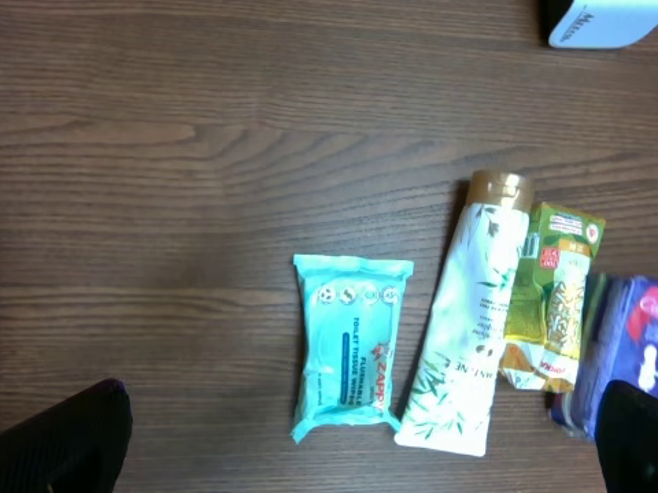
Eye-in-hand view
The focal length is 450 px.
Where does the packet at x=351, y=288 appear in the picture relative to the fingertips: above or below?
The packet at x=351, y=288 appears above the fingertips in the picture.
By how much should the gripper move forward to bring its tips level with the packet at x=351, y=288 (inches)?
It's 7.9in.
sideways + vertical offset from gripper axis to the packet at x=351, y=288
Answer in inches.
Move the gripper 0.1in to the left and 3.7in down.
